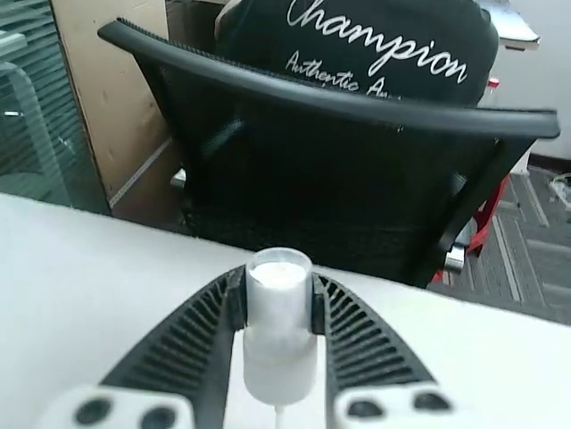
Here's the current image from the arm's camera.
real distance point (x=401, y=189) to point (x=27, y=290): 41.3 cm
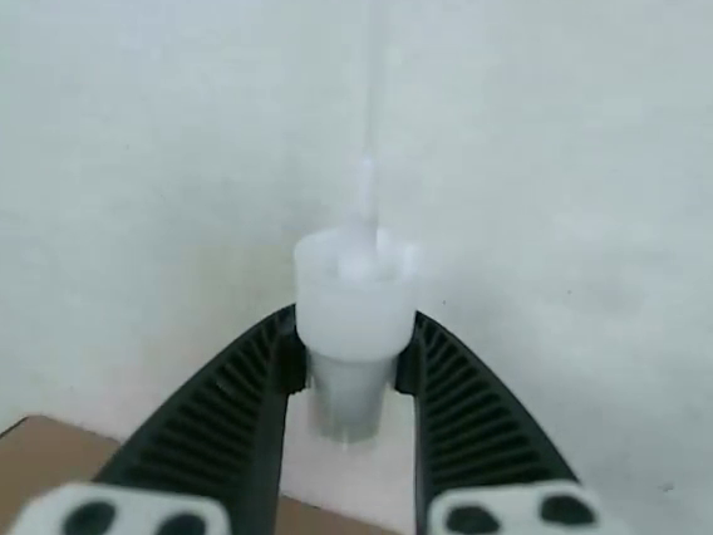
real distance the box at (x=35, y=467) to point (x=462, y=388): 17.9 cm
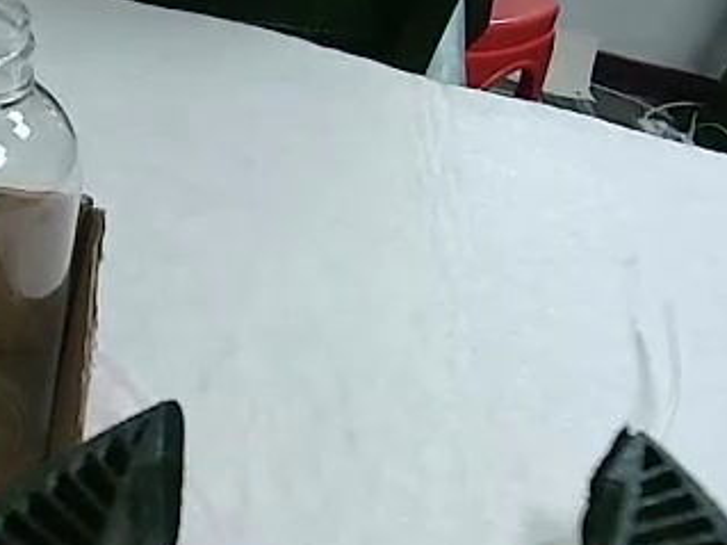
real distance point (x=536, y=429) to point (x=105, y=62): 20.6 cm
